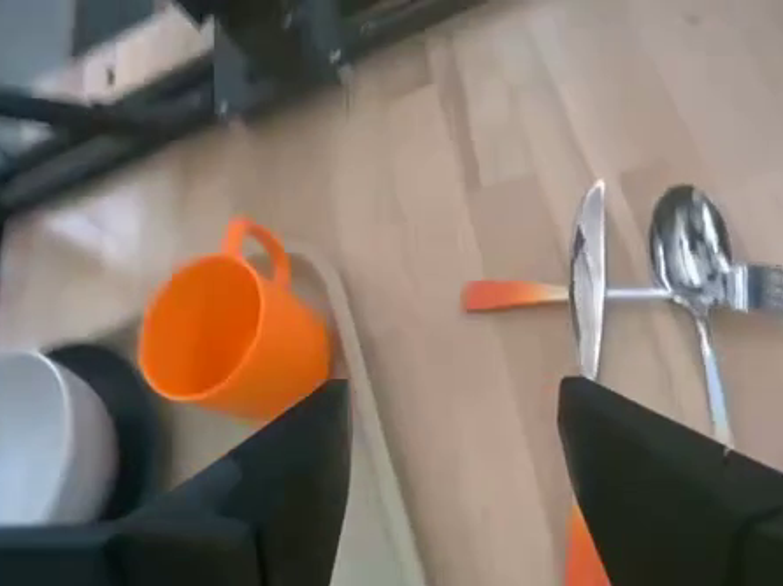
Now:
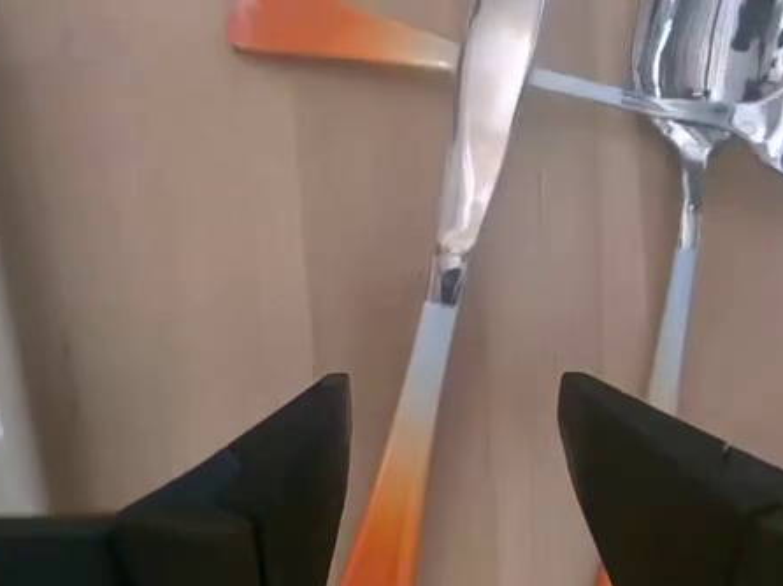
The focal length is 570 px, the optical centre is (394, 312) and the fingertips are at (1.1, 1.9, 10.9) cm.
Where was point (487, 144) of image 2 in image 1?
[592, 330]
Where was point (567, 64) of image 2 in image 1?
[622, 283]
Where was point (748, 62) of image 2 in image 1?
[704, 264]
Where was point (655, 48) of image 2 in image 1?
[660, 265]
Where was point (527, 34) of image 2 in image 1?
[600, 273]
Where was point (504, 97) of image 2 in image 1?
[596, 303]
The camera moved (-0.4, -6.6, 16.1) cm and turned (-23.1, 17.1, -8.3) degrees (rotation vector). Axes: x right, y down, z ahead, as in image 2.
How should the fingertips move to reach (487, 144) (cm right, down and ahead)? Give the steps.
In image 1: (592, 330)
Lens distortion: small
Corrected for the turn = (592, 330) rotated by (23.1, -17.1, 8.3) degrees = (432, 112)
Disparity in x = 432 - 487 = -55 px
Pixels from centre = 432 - 394 = 38 px
Depth = (focal length * move right - pixels from centre * move ahead) / disparity = (570 * (-0.4) - 38 * 16.1) / (-55) = (-228 - 611.8) / (-55) = -839.8 / (-55) = 15.3 cm
Right of the camera = (x - centre x) * depth / focal length = (487 - 394) * 15.3 / 570 = 2.5 cm
Down from the camera = (y - centre y) * depth / focal length = (144 - 312) * 15.3 / 570 = -4.5 cm
From the fingertips = (right, down, depth) - fingertips = (2.5, -4.5, 15.3) - (1.1, 1.9, 10.9) = (1.4, -6.4, 4.4) cm
Between the fingers? no
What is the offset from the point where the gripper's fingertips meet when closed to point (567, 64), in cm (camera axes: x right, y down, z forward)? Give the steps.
In image 1: (622, 283)
Lens distortion: small
Corrected for the turn = (622, 283) rotated by (23.1, -17.1, 8.3) degrees = (470, 68)
Disparity in x = 470 - 567 = -97 px
Pixels from centre = 470 - 394 = 76 px
Depth = (focal length * move right - pixels from centre * move ahead) / disparity = (570 * (-0.4) - 76 * 16.1) / (-97) = (-228 - 1223.6) / (-97) = -1451.6 / (-97) = 15.0 cm
Right of the camera = (x - centre x) * depth / focal length = (567 - 394) * 15.0 / 570 = 4.6 cm
Down from the camera = (y - centre y) * depth / focal length = (64 - 312) * 15.0 / 570 = -6.5 cm
From the fingertips = (right, down, depth) - fingertips = (4.6, -6.5, 15.0) - (1.1, 1.9, 10.9) = (3.5, -8.4, 4.1) cm
Between the fingers? no
